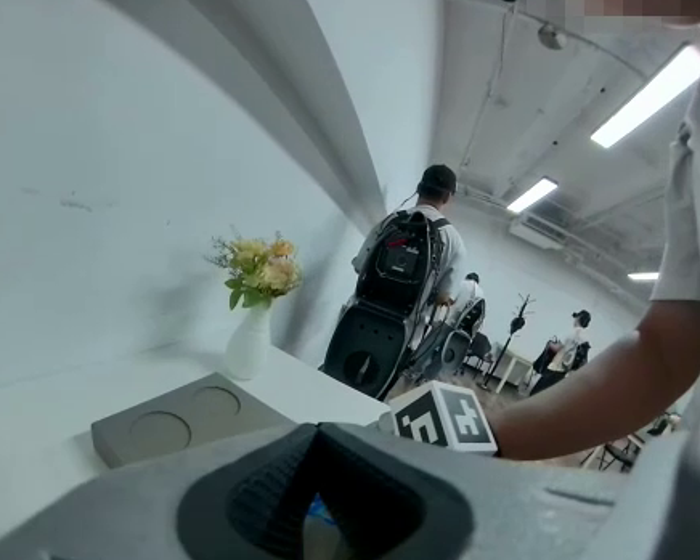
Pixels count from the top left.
point (313, 278) depth estimate: 1.24 meters
which farther point (201, 142) vs the box at (172, 427): Point (201, 142)
point (508, 291) camera distance: 4.24 meters
point (482, 360) distance from lens: 4.06 meters
far object point (461, 154) vs point (487, 387): Point (487, 387)
point (341, 223) observed depth: 1.33 meters
the box at (172, 427) → point (341, 223) length: 1.22 meters
